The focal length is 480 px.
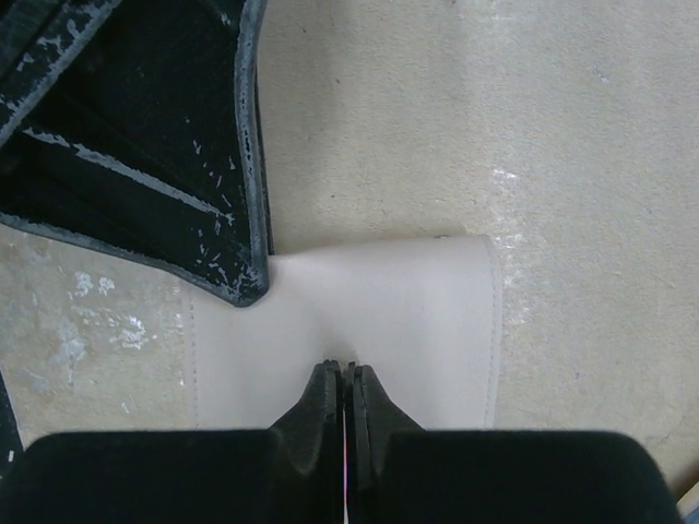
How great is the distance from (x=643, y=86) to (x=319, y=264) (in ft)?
0.452

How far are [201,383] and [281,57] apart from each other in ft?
0.387

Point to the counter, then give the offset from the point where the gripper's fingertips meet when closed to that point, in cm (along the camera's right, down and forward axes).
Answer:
(592,131), offset (9.2, -8.6, 3.0)

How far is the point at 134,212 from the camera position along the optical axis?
0.383 ft

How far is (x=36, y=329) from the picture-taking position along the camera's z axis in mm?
177

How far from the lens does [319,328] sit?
15.7 centimetres

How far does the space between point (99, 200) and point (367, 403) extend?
0.257 feet

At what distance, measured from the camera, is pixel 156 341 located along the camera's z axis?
18.1cm

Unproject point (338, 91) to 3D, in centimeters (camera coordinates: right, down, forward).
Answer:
(-0.4, -6.0, 16.7)

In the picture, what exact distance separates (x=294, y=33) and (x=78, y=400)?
160mm

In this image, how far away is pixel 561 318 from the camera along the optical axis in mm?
190

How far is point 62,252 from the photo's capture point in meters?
0.172

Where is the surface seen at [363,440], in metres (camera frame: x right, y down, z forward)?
(0.002, 0.032, 0.084)

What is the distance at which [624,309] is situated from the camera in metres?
0.191

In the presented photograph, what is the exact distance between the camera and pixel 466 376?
0.175 m

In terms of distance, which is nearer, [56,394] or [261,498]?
[261,498]

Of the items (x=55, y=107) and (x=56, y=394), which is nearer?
(x=55, y=107)

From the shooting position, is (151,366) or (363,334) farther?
(151,366)
